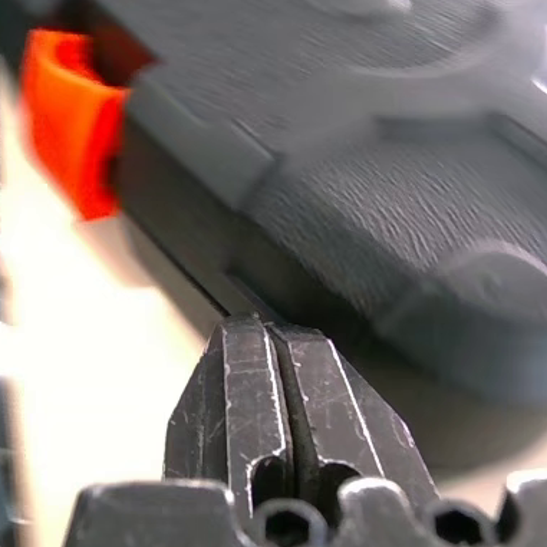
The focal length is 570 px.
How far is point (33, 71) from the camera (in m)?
0.15
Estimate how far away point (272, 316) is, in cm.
12.4
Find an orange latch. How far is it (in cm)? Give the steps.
Location: (73, 109)
Edges: (65, 191), (79, 35)
Span in pixels = √((79 - 65)² + (191 - 35)²) = 157 px
Real span ≈ 4.2 cm
Depth = focal length · real span / span in pixels = 570 · 4.2 / 157 = 15.2 cm
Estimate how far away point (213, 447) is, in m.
0.06
